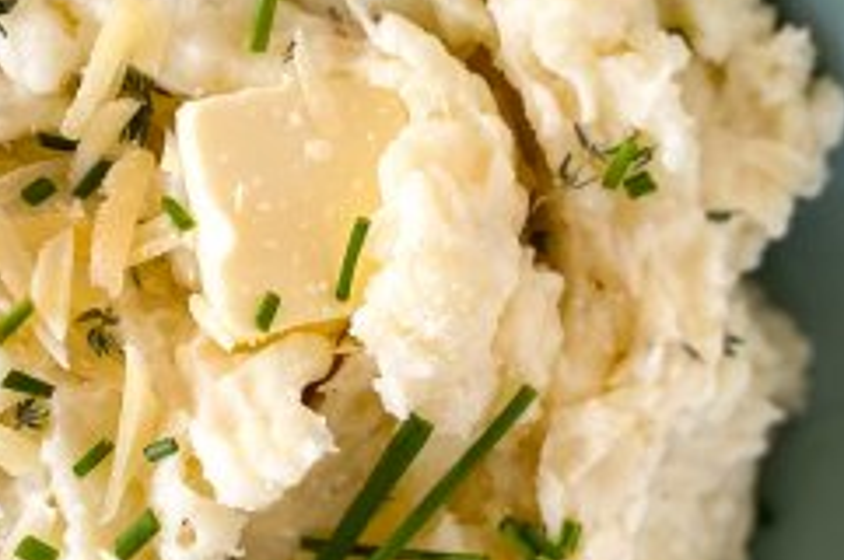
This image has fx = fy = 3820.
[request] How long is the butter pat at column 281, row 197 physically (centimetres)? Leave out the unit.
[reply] 3.3
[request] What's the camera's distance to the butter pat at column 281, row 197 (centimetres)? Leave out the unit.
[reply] 44.4
